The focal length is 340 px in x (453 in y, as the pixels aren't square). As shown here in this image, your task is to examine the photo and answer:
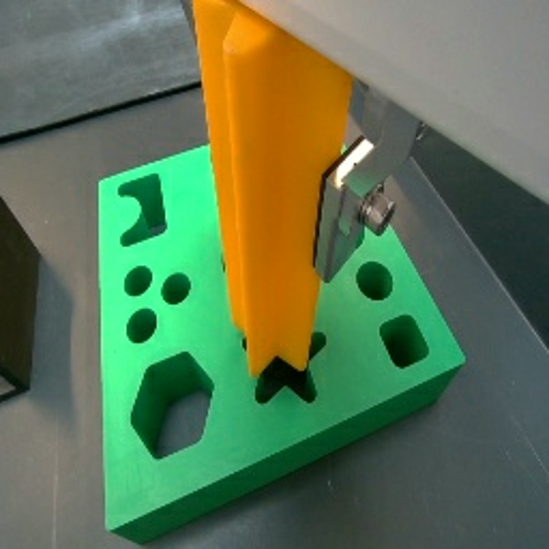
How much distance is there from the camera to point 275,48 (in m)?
0.093

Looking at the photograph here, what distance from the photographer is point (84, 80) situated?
439 millimetres

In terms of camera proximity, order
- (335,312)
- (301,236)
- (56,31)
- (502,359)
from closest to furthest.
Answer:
(301,236) → (335,312) → (502,359) → (56,31)

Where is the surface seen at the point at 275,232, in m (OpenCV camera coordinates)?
(0.003, -0.013, 0.138)

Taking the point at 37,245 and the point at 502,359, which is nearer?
the point at 502,359

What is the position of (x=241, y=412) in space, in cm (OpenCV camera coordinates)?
(-1.7, 6.4, 20.7)

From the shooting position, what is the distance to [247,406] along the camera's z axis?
0.208 meters

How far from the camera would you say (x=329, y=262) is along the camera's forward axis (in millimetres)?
145

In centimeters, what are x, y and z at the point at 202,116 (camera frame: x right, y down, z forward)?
(-8.6, -15.4, 43.5)

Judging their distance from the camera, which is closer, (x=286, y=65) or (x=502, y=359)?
(x=286, y=65)

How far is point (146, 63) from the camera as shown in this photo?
1.478 feet

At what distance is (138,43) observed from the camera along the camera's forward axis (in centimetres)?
44.7

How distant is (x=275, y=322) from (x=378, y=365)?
0.078 metres

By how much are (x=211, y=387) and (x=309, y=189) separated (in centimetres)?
14.3

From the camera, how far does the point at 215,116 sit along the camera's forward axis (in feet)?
0.421

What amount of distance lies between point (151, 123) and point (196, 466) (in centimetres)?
35.3

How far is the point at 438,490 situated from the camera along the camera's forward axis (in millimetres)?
226

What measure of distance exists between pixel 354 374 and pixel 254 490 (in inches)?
3.63

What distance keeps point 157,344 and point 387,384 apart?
15.4cm

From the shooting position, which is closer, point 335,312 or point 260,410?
point 260,410

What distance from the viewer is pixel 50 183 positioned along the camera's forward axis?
391mm

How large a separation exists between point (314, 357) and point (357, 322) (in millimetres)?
36

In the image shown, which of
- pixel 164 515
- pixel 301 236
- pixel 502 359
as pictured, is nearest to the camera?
pixel 301 236
